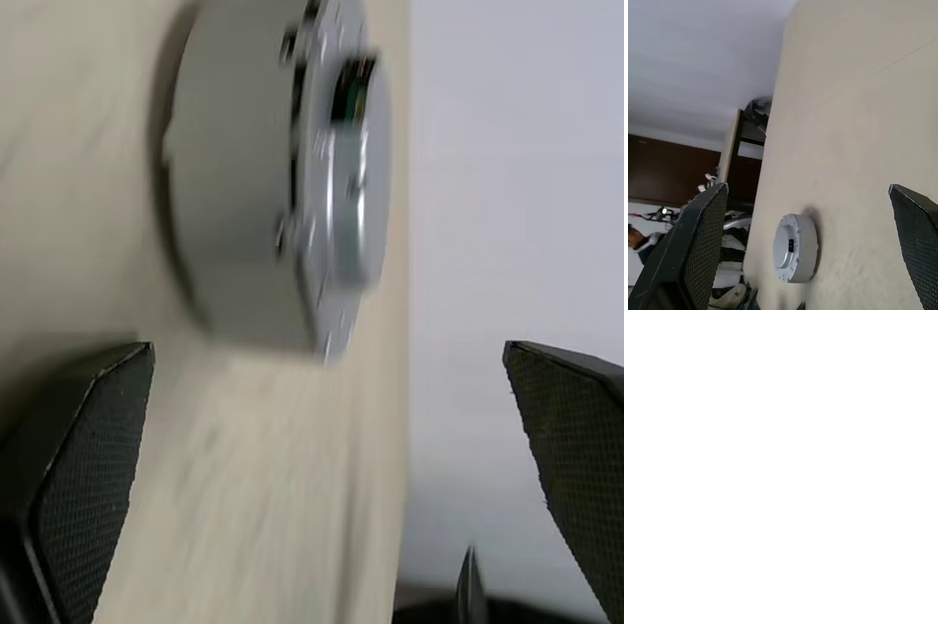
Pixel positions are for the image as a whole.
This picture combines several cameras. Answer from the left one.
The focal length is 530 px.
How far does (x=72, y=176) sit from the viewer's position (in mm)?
85

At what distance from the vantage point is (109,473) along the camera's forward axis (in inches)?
3.01

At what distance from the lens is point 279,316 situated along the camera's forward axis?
0.118 meters

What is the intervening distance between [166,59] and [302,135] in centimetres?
3.9

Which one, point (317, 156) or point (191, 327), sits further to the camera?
point (191, 327)

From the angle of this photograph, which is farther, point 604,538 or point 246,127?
point 246,127

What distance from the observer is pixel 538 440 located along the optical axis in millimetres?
95

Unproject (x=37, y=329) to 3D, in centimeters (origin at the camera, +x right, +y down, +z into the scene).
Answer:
(-4.4, 0.3, 8.0)

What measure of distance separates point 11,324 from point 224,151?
0.164ft

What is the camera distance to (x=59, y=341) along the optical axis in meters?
0.084

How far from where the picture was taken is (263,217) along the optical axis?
0.101 meters

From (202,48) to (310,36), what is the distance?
0.074 ft

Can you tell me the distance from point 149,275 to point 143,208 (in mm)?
14

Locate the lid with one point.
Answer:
(350,164)

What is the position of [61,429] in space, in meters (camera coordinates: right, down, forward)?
(-0.031, 0.014, 0.062)

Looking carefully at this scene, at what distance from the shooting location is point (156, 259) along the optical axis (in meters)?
0.111

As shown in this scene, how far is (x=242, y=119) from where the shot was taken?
3.89 inches

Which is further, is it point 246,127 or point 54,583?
point 246,127
